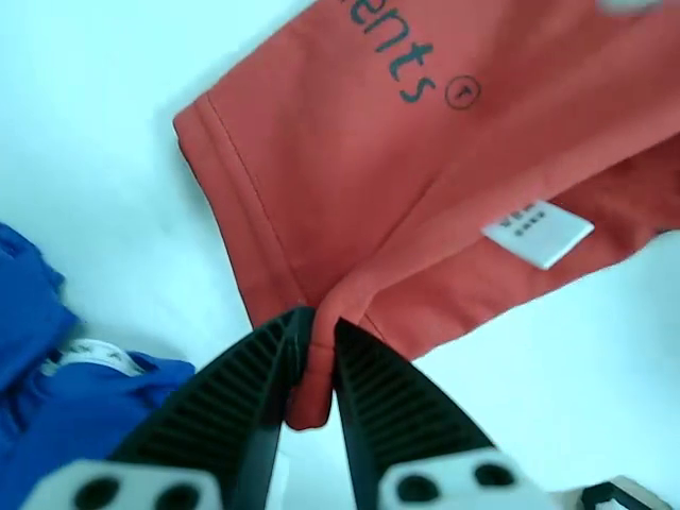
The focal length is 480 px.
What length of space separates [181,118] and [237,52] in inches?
1.46

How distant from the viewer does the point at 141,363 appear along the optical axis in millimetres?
216

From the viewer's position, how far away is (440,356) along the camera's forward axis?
23.4 centimetres

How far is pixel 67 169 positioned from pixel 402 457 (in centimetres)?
20.5

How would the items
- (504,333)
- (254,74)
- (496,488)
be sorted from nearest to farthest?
1. (496,488)
2. (254,74)
3. (504,333)

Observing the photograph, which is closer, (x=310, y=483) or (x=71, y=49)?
(x=71, y=49)

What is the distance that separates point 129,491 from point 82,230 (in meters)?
0.19

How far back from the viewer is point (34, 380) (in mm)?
213

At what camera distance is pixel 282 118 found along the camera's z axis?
185mm

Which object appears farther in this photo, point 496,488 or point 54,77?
point 54,77

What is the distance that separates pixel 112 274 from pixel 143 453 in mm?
170

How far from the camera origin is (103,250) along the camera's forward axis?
0.751 ft

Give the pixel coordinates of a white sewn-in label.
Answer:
[537,232]

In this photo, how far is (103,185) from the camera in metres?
0.22

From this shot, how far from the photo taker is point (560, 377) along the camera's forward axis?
0.23 meters

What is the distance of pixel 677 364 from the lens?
0.744 ft

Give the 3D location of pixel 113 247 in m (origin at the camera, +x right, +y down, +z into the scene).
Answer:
(-0.107, -0.004, 0.228)

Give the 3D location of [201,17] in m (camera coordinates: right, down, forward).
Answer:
(-0.056, -0.097, 0.197)
